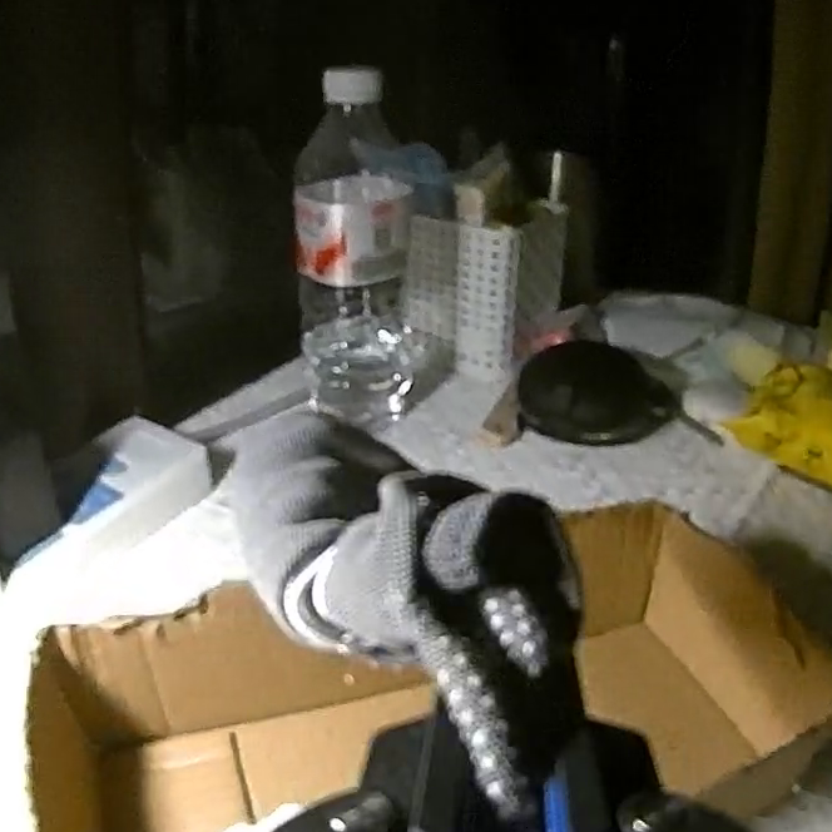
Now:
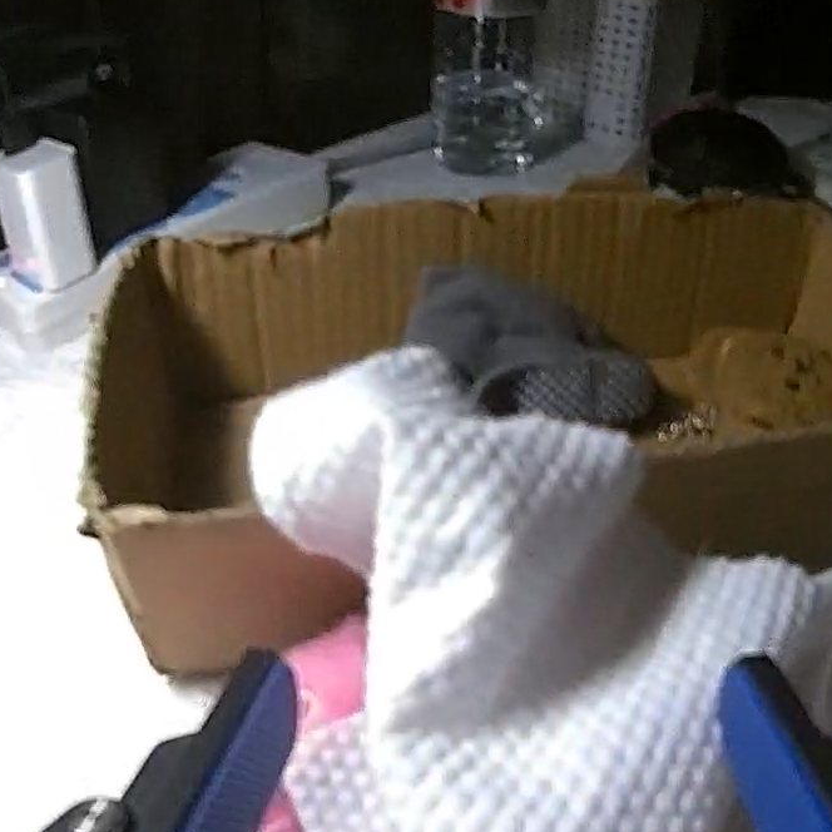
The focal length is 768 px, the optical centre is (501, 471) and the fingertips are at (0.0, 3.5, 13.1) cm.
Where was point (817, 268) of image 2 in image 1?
[663, 575]
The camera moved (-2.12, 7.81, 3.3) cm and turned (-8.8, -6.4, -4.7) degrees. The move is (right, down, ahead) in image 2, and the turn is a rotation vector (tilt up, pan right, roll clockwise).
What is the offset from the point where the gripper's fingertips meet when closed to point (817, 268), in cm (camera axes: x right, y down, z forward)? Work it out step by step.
Match in image 1: (663, 575)
Lens distortion: too large to triangulate
Depth ≈ 28.9 cm
Right of the camera ≈ 13.0 cm
Down from the camera ≈ -8.3 cm
From the fingertips = (right, down, depth) − fingertips = (13.0, -8.3, 28.9) − (0.0, 3.5, 13.1) = (13.0, -11.8, 15.8) cm
Between the fingers? no
